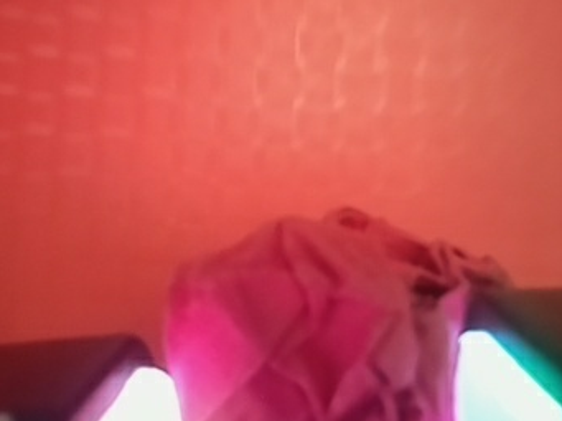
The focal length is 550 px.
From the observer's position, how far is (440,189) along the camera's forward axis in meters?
0.115

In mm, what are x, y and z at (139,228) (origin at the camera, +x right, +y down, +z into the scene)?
(-29, 4, 115)

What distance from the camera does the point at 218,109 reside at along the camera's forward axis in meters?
0.113

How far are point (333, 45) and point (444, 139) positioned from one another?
31mm

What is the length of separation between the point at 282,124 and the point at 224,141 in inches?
0.49

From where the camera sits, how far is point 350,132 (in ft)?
0.374

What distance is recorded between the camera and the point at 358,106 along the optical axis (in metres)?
0.113

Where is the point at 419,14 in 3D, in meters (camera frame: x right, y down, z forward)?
(0.029, -0.042, 0.111)

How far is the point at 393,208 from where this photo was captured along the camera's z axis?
11.6 centimetres

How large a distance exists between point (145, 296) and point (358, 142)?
2.16 inches

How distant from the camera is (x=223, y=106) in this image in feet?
0.371

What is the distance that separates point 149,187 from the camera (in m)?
0.114

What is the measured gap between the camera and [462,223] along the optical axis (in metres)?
0.116

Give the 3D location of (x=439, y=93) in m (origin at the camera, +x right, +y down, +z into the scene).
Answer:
(0.034, -0.025, 0.113)

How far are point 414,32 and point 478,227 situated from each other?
0.044 metres

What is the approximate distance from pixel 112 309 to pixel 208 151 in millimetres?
38

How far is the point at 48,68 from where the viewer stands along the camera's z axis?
0.364 feet
